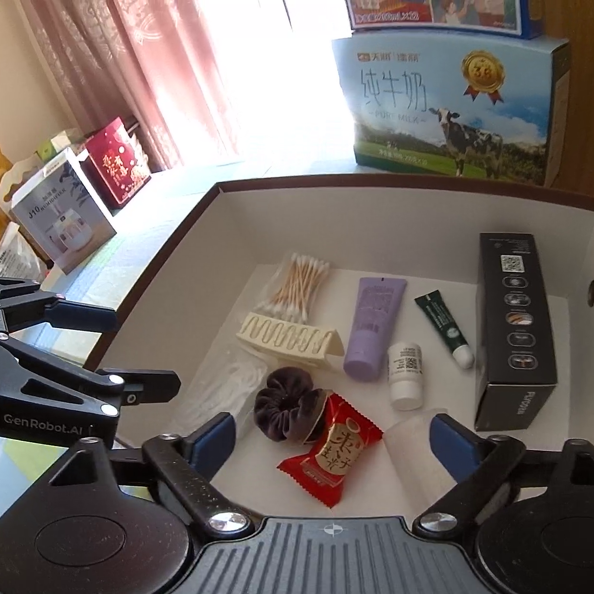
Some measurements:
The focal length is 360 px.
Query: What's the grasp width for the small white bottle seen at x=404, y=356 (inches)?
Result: about 1 in
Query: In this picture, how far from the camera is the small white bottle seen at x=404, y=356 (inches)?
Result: about 11 in
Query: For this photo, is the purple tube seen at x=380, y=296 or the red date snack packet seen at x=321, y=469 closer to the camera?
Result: the red date snack packet
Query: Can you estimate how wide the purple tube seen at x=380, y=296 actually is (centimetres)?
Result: about 3 cm
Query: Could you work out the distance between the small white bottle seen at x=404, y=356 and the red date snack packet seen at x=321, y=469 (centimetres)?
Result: about 11 cm
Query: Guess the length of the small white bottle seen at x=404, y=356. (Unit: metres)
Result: about 0.05 m
